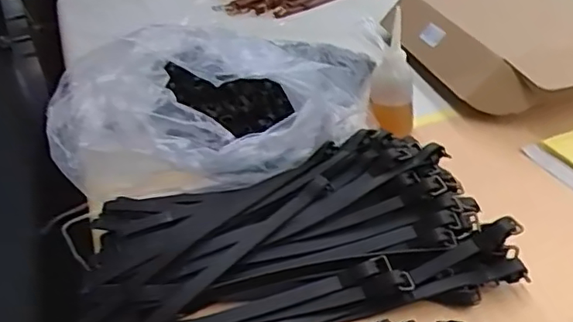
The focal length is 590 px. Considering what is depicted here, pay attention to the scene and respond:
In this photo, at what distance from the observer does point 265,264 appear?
1.914 feet

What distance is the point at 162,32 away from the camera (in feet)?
2.85

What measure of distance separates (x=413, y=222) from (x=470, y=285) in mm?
83

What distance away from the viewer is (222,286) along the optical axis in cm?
56.5

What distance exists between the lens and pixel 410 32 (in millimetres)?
972

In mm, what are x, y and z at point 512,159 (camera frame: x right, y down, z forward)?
(284, -1, 740)

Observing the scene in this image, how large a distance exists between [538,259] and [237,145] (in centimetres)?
33.4

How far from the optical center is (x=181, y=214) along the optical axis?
0.63 m

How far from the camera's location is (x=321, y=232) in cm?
60.8

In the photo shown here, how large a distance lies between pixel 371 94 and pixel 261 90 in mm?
153

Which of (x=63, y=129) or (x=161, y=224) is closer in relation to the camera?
(x=161, y=224)

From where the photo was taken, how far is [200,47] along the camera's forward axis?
0.85 meters

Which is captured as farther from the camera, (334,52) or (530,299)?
(334,52)

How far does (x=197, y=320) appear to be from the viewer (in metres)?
0.54

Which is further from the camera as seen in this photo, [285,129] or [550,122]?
[550,122]

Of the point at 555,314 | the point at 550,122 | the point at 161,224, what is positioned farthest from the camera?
the point at 550,122

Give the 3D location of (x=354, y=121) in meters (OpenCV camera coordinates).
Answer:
(0.088, -0.052, 0.764)

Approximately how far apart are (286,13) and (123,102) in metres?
0.52

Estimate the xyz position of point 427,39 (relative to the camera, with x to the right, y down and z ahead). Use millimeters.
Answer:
(230, -198, 962)

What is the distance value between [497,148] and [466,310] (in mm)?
272

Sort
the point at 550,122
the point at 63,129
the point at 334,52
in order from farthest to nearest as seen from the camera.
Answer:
the point at 334,52, the point at 550,122, the point at 63,129

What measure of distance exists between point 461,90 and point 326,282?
0.40 metres

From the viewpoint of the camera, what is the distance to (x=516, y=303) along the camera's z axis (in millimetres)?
567
